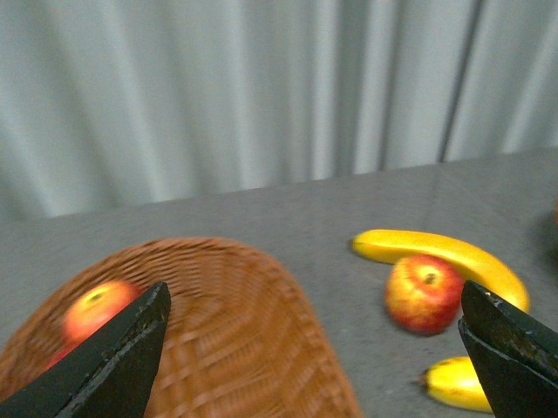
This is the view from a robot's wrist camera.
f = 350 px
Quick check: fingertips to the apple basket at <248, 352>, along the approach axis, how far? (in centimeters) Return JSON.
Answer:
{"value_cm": 13.1}
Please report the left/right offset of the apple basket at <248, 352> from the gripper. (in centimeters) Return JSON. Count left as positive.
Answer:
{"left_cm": 3.6}
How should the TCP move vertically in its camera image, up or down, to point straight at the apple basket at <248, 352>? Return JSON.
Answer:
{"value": "down"}
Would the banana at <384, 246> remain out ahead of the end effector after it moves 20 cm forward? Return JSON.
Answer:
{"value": true}
